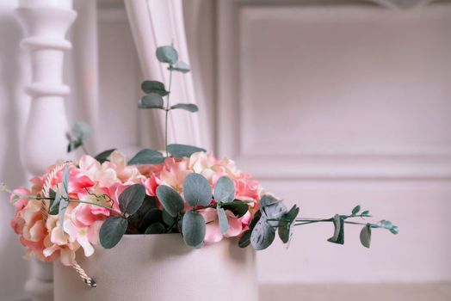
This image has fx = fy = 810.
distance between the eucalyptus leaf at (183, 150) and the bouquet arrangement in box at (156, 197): 70 mm
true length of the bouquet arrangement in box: 395 mm
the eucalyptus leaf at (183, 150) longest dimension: 41 mm
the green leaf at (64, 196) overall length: 61 mm
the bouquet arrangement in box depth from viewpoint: 843 mm
